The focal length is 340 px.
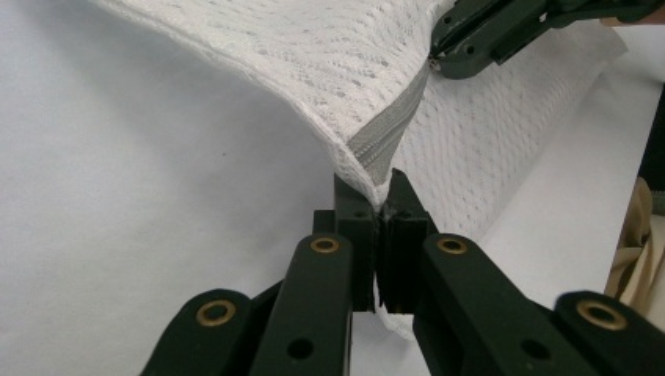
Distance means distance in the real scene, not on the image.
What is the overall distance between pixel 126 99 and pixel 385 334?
13.4 centimetres

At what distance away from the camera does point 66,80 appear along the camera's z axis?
0.12 meters

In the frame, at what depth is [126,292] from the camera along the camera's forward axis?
109 mm

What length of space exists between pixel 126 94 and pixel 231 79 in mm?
40

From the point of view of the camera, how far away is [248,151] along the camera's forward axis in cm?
13.9

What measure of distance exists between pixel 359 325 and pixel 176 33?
0.408ft

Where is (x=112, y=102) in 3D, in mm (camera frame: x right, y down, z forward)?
(-80, -31, 122)

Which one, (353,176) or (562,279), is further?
(562,279)

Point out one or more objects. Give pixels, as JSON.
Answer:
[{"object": "grey zipper", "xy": [383, 138]}]

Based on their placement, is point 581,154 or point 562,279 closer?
point 562,279

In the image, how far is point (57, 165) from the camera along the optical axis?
11.1 centimetres

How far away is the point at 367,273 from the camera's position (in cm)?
8.2

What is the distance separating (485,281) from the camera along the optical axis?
2.47 inches

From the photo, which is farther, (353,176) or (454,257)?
(353,176)

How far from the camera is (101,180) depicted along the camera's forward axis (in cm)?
11.4

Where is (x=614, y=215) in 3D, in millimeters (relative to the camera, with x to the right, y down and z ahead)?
(198, 19, 238)

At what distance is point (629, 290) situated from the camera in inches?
10.82
